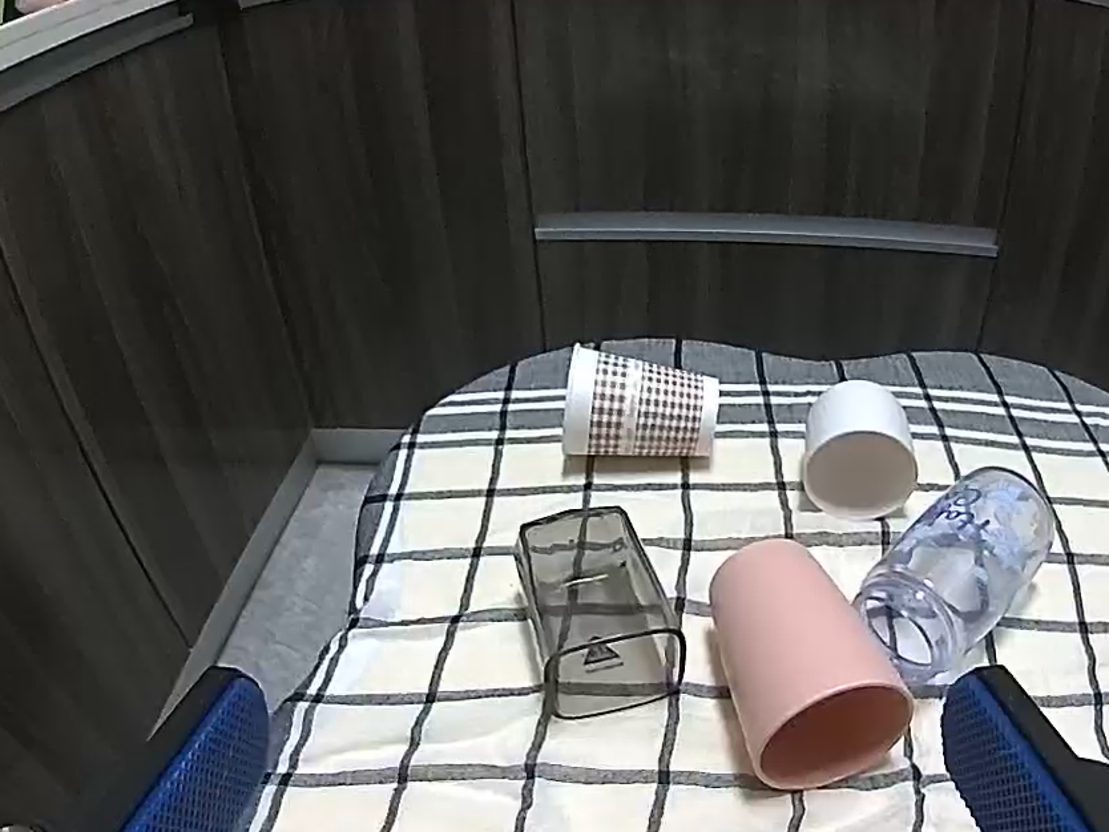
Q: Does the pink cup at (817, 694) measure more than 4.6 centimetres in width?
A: Yes.
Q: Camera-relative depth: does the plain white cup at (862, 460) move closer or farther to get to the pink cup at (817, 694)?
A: Closer.
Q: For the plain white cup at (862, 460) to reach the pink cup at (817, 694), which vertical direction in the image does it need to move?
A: Down.
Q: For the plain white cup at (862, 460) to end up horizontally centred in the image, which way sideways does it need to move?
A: Left.
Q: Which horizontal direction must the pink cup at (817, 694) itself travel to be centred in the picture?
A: Left.
